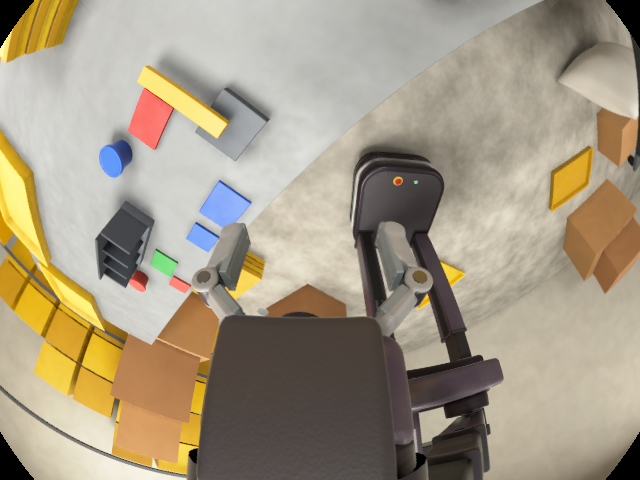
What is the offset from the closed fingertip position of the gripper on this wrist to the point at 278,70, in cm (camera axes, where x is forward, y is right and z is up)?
(14.3, -5.7, 24.7)

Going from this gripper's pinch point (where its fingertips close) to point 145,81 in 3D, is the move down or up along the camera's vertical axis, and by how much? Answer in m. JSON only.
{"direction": "up", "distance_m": 0.233}

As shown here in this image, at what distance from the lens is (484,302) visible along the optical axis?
2.544m

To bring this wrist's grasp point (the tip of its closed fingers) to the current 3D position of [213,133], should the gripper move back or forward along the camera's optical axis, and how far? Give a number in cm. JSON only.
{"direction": "forward", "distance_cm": 16.0}

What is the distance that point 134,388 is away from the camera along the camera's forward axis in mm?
1056

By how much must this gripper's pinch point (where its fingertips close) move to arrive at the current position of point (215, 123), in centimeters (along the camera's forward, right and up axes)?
(15.0, -14.6, 16.4)

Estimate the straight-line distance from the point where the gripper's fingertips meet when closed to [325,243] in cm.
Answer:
158.4

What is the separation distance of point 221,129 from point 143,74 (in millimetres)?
170

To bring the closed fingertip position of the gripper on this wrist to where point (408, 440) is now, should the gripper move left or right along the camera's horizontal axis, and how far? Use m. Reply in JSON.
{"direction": "right", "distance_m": 0.026}

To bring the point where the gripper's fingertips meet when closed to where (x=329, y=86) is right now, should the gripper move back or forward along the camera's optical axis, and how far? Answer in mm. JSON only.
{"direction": "forward", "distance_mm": 163}

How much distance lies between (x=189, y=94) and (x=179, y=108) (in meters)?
0.026

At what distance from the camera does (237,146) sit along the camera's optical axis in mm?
325

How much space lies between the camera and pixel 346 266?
1893mm

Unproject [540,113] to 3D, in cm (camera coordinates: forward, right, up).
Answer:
(83.8, 154.4, 88.6)

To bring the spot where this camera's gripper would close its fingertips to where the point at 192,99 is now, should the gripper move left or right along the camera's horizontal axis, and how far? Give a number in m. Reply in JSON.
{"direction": "left", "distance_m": 0.177}

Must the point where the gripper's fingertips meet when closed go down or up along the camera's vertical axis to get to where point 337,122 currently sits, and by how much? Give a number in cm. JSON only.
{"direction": "up", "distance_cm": 18.3}

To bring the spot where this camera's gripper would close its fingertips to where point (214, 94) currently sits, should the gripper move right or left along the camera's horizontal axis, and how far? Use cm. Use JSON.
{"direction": "left", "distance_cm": 16.5}

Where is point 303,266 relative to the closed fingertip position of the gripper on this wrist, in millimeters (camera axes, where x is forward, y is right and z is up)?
(1771, -136, -229)

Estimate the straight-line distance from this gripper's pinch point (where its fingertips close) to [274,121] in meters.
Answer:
0.282
